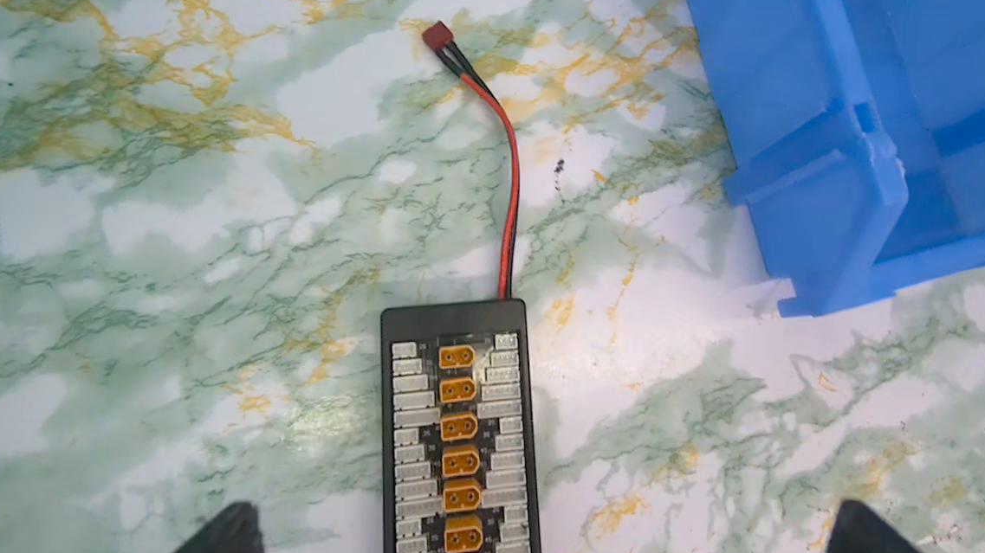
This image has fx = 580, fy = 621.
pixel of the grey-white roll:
Not found.
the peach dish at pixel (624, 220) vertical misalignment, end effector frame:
Not in frame.
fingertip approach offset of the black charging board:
11.1 cm.
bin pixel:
(788, 31)
